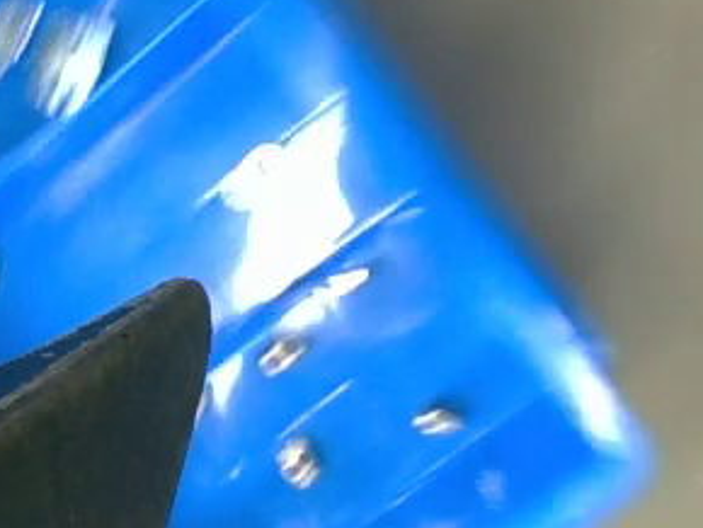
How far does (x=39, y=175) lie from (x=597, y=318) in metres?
0.203

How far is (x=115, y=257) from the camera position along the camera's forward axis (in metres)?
0.357

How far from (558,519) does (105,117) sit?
204 millimetres

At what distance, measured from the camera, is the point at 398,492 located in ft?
1.174

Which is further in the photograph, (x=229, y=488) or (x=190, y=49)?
(x=229, y=488)

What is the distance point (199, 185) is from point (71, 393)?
0.793ft

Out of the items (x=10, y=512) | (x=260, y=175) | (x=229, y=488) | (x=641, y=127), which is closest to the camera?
(x=10, y=512)

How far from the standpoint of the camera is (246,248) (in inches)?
13.70

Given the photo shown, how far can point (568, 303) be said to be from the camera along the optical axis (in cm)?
33.3

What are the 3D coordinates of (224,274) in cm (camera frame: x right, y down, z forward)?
(-4.4, 0.3, 35.2)

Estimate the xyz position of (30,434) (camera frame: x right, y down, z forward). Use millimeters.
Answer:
(-30, 16, 100)

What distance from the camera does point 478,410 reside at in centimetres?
34.5

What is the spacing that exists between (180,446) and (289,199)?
20.2 cm

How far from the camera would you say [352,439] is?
357 mm

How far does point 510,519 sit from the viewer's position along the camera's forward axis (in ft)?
0.902

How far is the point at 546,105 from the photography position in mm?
319

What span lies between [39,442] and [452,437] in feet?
0.853

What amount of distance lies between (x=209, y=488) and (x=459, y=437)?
95mm

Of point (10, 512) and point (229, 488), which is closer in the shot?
point (10, 512)

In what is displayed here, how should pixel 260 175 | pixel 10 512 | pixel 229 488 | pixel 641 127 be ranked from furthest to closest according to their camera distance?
pixel 229 488 → pixel 260 175 → pixel 641 127 → pixel 10 512

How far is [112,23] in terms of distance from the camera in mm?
336

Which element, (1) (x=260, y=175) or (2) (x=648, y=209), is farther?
(1) (x=260, y=175)

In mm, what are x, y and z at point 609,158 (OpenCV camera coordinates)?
(89, -36, 319)
